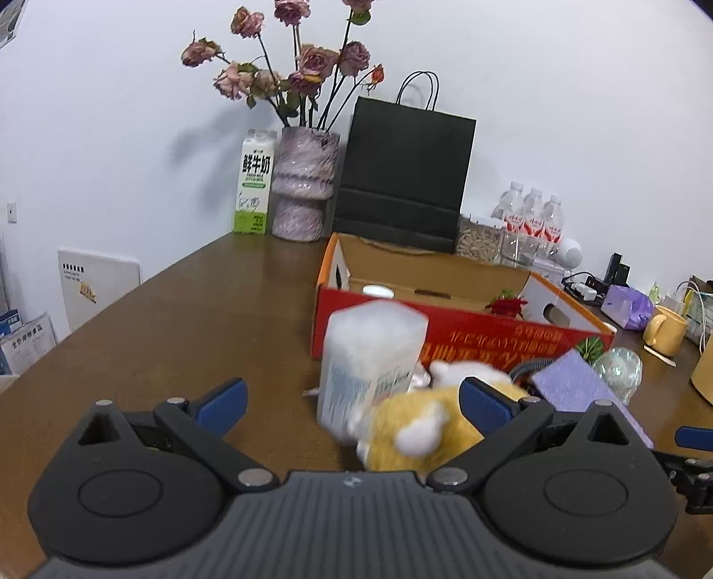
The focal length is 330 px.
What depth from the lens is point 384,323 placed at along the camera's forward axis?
208mm

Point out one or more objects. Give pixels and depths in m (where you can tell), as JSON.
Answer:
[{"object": "brown wooden table", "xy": [187, 312], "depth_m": 0.336}, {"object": "round white lid", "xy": [378, 291]}]

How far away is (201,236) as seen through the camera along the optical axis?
0.81 meters

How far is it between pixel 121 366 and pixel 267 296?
209 millimetres

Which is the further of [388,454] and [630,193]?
[630,193]

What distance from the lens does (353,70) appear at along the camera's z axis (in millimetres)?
510

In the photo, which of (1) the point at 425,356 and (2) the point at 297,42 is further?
(2) the point at 297,42

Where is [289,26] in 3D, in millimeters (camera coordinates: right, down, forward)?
(-158, -663, 601)

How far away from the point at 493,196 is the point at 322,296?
0.65 meters

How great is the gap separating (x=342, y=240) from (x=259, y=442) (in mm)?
335

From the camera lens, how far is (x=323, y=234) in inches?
29.78

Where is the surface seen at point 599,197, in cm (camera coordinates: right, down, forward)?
(68.8, -28.2, 71.5)

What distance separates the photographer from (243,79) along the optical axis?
0.48 meters

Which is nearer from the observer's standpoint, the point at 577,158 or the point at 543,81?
the point at 543,81

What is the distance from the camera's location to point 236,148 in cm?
72.6

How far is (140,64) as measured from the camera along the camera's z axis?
2.044ft

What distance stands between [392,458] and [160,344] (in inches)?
9.37

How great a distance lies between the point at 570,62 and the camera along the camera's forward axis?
0.58 meters
